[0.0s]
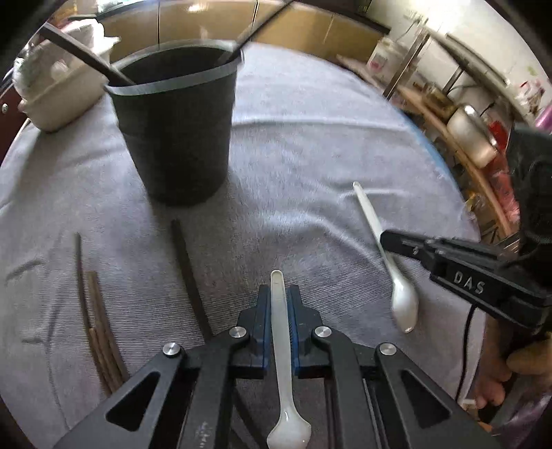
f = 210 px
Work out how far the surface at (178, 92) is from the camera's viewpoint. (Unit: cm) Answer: 7.2
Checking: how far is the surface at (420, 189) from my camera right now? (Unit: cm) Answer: 24.2
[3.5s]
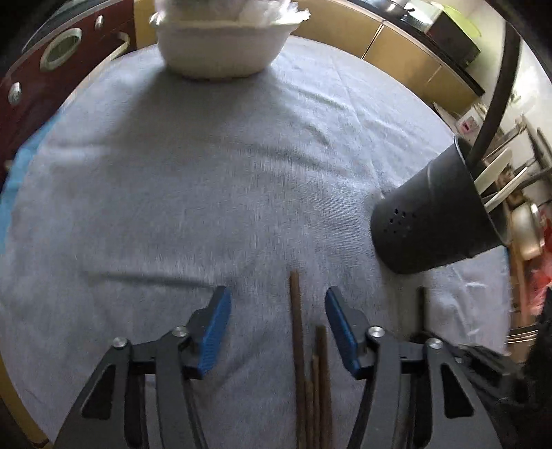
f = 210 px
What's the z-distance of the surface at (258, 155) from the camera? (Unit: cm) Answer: 16.7
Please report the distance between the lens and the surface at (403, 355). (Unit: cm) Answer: 6.6
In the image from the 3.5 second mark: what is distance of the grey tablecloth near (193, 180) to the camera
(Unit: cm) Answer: 14.7
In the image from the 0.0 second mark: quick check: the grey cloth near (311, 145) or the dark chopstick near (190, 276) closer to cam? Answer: dark chopstick
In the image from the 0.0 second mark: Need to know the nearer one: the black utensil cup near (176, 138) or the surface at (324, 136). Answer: black utensil cup near (176, 138)
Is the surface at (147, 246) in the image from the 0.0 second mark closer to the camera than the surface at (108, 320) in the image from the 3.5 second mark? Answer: No.
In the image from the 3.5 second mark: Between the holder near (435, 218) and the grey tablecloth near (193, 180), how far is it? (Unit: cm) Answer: 16.8
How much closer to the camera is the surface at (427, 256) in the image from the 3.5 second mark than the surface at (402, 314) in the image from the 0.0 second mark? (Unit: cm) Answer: 3.0
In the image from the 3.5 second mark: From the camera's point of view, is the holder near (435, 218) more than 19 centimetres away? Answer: No.
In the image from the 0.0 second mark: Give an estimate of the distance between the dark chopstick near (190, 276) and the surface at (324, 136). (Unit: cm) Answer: 21.2
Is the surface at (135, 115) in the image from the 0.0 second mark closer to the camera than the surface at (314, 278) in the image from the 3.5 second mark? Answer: Yes.
